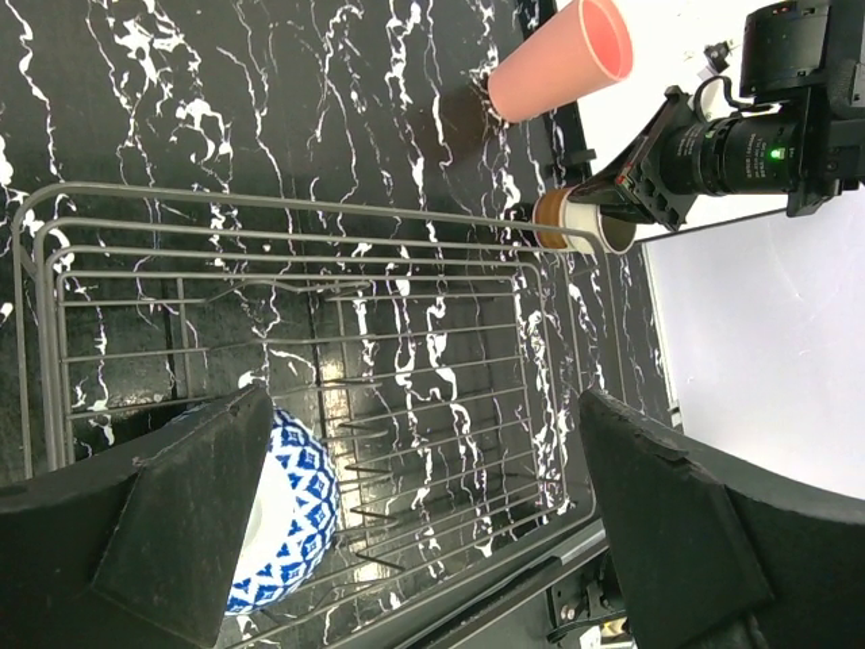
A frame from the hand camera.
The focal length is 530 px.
Q1. would 70 cm of forward travel leave the gripper short of the pink cup
Return a boolean.
A1. False

Q2. Need depth of the blue-and-white patterned bowl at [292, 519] from the camera. Report lengths in centimeters.
A2. Depth: 26.0 cm.

Q3. Which way is the blue-and-white patterned bowl from the fingertips, left or right, and how far? Report lengths in centimeters.
A3. 6.9 cm to the left, approximately.

